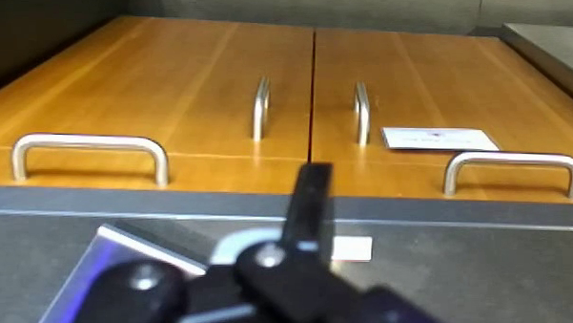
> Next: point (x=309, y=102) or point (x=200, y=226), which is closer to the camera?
Point (x=200, y=226) is in front.
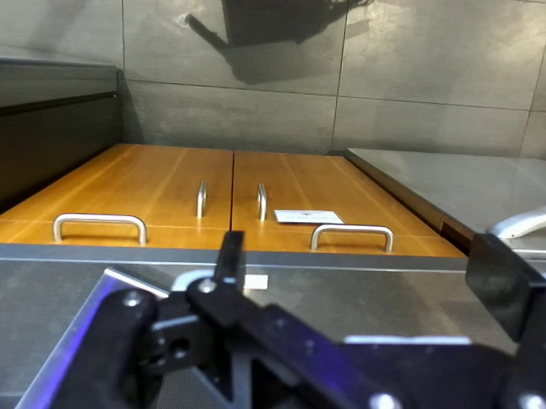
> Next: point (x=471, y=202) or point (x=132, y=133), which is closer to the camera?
Point (x=471, y=202) is in front.
